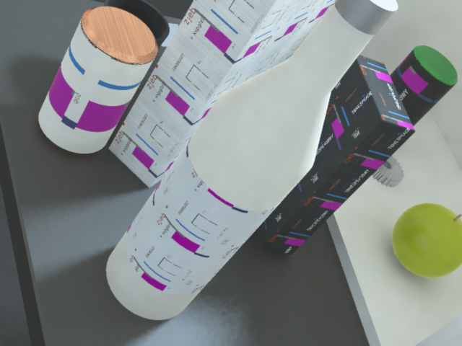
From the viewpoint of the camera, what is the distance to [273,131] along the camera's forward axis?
0.390 m

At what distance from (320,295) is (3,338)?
3.372 feet

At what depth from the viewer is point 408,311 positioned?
2.162 ft

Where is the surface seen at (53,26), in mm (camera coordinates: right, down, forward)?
(-187, -154, 688)

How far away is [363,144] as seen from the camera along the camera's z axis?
0.533 metres

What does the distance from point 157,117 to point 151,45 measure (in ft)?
0.212

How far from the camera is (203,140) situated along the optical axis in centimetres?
41.7

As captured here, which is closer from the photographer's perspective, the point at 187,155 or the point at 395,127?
the point at 187,155

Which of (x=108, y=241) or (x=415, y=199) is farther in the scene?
(x=415, y=199)

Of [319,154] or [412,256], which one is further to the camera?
[412,256]

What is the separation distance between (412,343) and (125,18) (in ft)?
1.324

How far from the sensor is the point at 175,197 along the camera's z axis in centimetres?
44.2

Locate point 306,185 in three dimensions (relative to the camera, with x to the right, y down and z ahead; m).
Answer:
(0.067, 0.011, 0.586)

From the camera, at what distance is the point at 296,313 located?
1.965 ft

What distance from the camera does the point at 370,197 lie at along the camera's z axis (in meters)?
0.756

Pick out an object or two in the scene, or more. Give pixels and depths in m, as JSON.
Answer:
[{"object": "bottle", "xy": [237, 167], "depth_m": 0.402}]

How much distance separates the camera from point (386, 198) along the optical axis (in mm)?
771

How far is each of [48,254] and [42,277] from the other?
0.070 ft
